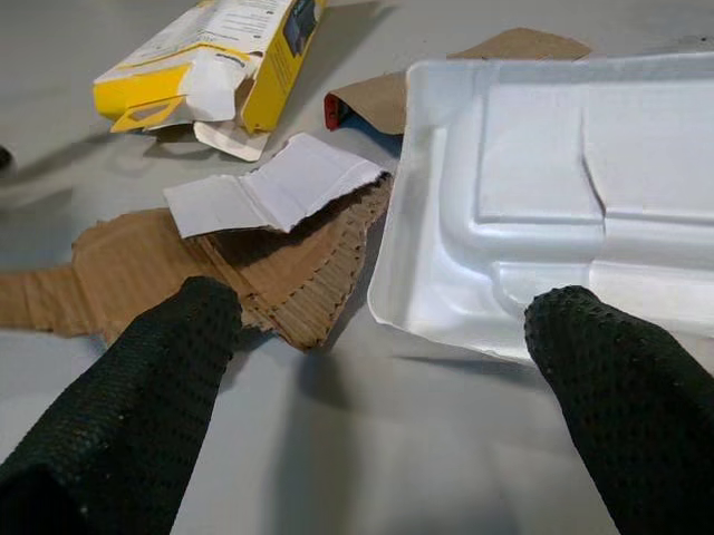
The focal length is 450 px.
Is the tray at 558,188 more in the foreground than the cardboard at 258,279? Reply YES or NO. YES.
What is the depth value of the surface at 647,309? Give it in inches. Around 4.3 in.
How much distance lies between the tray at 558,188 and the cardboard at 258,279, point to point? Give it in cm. Somewhere around 9.5 cm.
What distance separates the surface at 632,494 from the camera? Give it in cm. About 6.8 cm.
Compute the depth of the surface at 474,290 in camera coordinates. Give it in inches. It's 5.0 in away.
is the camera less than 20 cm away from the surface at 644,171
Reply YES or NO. YES.
